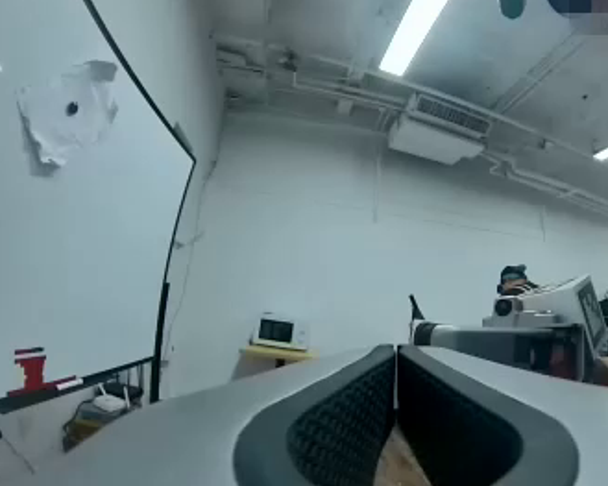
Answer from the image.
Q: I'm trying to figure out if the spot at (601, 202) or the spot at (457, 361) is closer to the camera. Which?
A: The spot at (457, 361) is closer.
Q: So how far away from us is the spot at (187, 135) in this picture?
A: It's roughly 7.3 feet from the lens.
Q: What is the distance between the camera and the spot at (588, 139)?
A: Depth: 7.3 feet.
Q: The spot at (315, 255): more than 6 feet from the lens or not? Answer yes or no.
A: Yes.
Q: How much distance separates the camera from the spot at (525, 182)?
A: 8.8 feet from the camera.
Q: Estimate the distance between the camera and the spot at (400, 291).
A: 9.0 feet from the camera.
